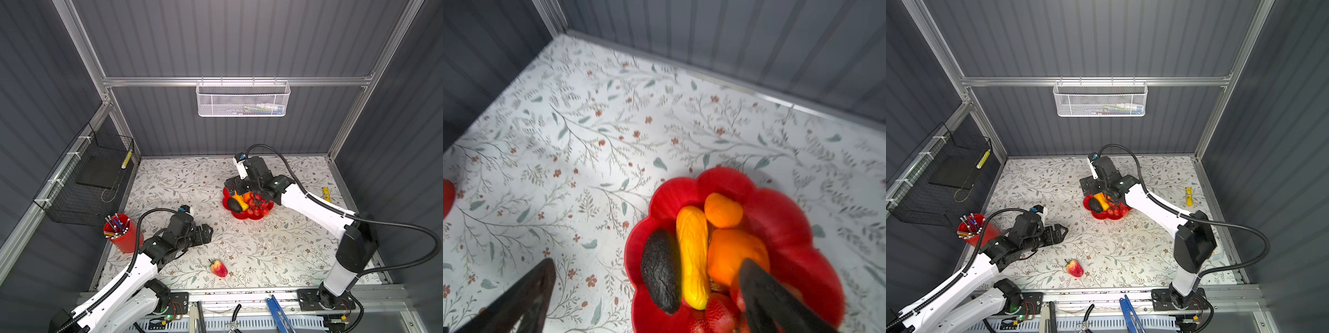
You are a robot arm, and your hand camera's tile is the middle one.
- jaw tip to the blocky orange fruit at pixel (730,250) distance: 17.3cm.
